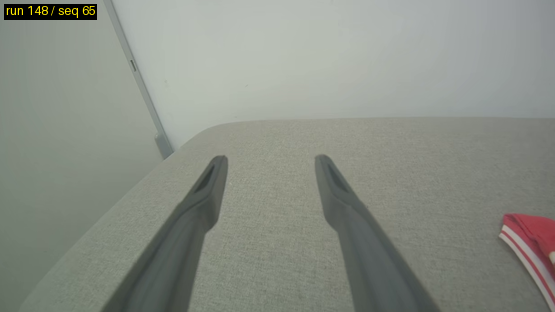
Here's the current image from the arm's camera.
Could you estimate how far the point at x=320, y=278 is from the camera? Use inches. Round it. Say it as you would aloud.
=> eight inches
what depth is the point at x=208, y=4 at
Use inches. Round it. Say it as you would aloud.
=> twenty-three inches
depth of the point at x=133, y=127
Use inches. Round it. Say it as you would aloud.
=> thirty-one inches
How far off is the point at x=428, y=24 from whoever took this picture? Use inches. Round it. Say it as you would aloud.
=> nineteen inches
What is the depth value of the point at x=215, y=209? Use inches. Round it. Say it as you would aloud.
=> three inches
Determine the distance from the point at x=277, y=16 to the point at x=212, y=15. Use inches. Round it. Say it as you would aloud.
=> eight inches
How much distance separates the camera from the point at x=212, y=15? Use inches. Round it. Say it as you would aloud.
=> twenty-four inches
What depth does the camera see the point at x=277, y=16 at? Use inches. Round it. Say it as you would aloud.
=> twenty-two inches
